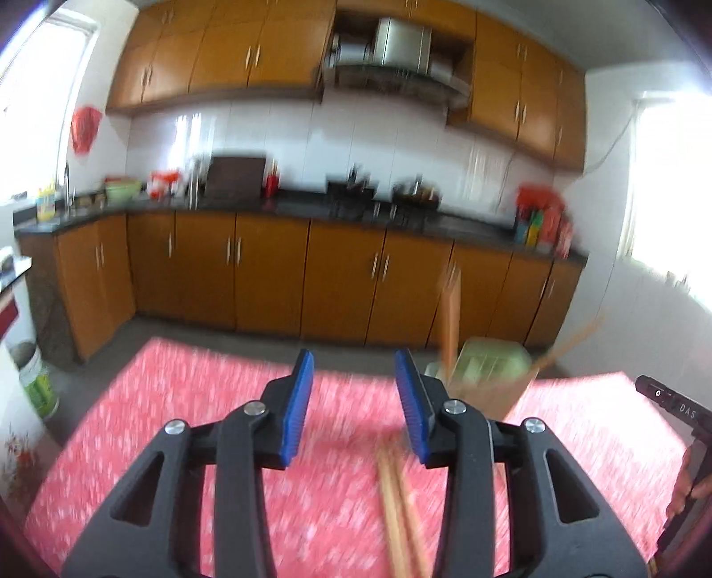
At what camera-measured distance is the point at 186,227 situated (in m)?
1.24

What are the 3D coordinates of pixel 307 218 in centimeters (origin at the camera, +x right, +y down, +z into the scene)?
(-23.1, -34.8, 128.2)

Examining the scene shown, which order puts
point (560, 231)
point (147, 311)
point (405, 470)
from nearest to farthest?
point (405, 470)
point (147, 311)
point (560, 231)

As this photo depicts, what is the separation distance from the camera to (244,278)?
137.6 centimetres

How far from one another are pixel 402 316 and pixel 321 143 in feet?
4.08

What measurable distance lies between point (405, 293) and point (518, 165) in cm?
148.4

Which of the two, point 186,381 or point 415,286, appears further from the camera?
point 415,286

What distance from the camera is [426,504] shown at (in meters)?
0.24

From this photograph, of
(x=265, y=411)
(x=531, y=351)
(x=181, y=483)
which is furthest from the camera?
(x=531, y=351)

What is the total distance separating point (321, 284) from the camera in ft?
4.67

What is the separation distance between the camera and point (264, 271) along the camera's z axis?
1.37 meters

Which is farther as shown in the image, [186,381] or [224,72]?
[224,72]

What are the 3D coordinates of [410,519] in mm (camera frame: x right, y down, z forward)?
(61, 255, 220)

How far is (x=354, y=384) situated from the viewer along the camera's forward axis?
432 mm

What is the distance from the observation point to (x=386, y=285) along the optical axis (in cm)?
144.8

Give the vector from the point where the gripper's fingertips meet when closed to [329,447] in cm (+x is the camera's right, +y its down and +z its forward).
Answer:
(-3.3, 16.8, 17.9)

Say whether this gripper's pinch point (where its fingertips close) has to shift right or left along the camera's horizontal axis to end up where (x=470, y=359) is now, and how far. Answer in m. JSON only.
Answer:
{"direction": "right", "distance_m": 0.146}

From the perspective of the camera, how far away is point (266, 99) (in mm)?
1490

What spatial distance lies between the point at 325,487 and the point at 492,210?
84.54 inches

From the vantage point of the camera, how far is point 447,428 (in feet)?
0.23

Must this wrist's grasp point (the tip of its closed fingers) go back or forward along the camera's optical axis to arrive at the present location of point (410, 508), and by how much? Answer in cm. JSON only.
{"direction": "forward", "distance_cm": 10.4}

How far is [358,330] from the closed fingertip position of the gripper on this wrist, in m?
1.44

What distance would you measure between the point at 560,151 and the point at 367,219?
156.0 cm

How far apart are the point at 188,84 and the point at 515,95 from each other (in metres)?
2.07

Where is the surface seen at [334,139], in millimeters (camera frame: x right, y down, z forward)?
(-135, -1018, 1642)

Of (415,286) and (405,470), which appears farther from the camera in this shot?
(415,286)

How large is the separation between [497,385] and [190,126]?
228.3cm
